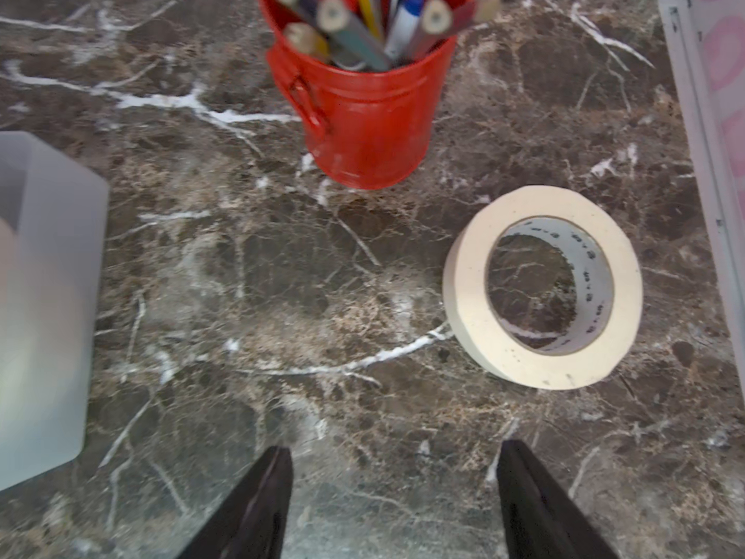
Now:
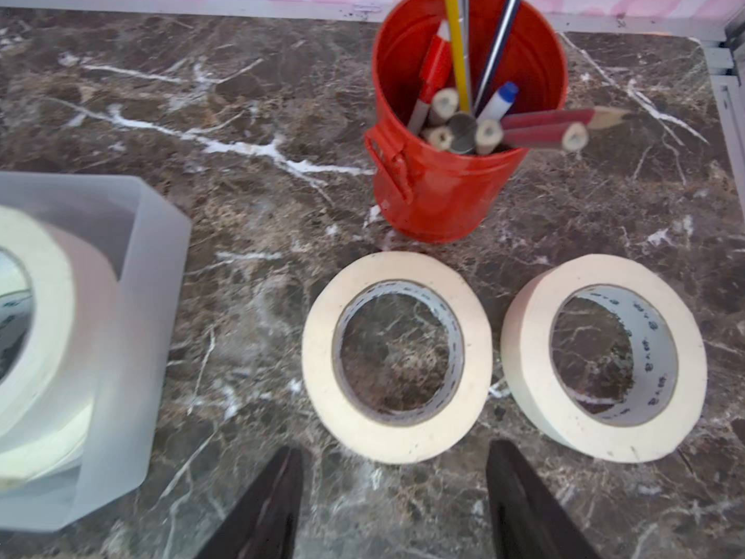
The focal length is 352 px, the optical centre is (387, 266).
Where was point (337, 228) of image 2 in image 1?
[268, 180]
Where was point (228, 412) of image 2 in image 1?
[164, 377]
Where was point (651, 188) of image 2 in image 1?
[595, 118]
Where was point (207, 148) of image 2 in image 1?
[121, 103]
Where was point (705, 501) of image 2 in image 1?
[645, 421]
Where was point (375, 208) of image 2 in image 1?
[307, 156]
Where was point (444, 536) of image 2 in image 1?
[391, 477]
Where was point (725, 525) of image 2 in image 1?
[664, 442]
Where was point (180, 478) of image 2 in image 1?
[118, 446]
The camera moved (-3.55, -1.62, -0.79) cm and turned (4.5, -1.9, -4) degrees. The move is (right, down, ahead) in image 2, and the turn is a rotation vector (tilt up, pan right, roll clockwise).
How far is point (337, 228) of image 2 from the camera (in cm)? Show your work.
Match in image 1: (268, 180)
Lens distortion: small
Without the rotation = (268, 180) rotated by (-4.5, 1.9, 4) degrees = (288, 202)
Shift in x = 288 - 337 = -49 px
Pixels from centre = 288 - 387 = -99 px
Depth = (focal length * move right - pixels from centre * move ahead) / shift = (352 * (-3.55) - (-99) * (-0.79)) / (-49) = (-1249.6 - 78.21) / (-49) = -1327.81 / (-49) = 27.1 cm
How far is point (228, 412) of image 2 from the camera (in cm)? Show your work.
Match in image 1: (164, 377)
Lens distortion: small, but non-square pixels can throw off triangulation
Depth ~ 23.4 cm
